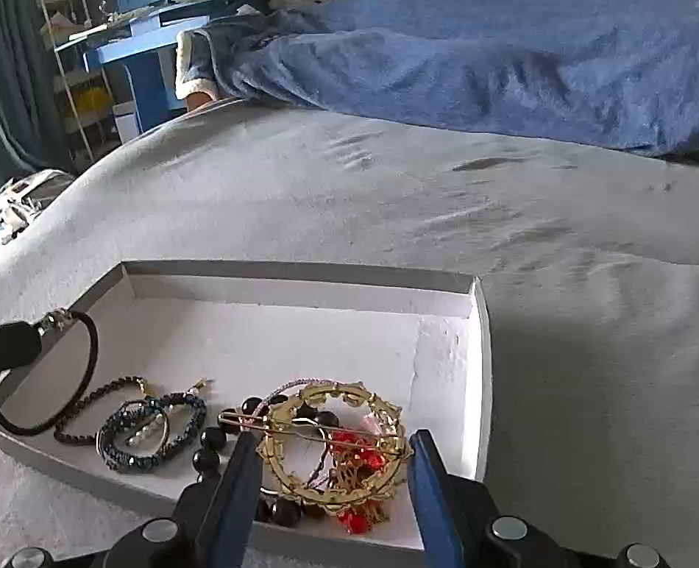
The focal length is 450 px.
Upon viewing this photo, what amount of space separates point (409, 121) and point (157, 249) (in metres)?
0.621

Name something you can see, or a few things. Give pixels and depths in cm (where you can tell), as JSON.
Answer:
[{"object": "blue blanket", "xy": [520, 51], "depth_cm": 81.1}, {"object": "dark bead bracelet", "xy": [93, 407]}, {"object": "blue beaded bracelet", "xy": [148, 434]}, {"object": "round gold ornament", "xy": [291, 479]}, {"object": "shallow white tray", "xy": [298, 274], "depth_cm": 32.3}]

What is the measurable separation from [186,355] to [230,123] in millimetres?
717

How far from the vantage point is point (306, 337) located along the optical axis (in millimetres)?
307

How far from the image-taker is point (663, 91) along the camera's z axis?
647 millimetres

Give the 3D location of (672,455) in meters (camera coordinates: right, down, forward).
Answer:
(0.186, 0.090, 0.197)

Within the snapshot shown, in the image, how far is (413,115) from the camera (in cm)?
88.4

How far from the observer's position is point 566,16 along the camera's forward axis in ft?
2.682

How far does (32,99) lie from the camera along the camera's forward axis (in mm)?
1566

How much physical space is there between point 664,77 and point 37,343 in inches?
38.57

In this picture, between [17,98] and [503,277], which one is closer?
[503,277]

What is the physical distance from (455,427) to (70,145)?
2256mm

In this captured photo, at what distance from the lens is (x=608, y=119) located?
2.395ft

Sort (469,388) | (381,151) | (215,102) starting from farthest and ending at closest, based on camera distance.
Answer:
(215,102) → (381,151) → (469,388)

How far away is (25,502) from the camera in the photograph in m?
0.195

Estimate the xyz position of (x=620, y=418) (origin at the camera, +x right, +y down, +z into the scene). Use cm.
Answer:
(16.2, 7.5, 22.6)

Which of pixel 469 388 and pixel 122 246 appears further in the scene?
pixel 122 246

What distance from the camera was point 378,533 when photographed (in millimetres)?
184
